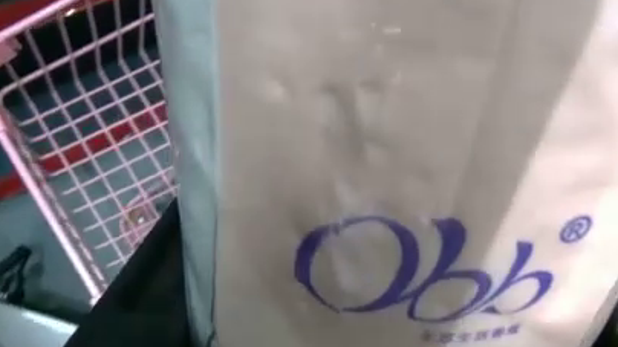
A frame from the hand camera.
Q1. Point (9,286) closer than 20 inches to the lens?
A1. No.

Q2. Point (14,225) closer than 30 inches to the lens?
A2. No.

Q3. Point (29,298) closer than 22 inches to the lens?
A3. No.

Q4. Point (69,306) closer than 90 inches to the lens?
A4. Yes.

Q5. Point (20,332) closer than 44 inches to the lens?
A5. Yes.

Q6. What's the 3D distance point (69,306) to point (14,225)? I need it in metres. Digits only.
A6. 0.185

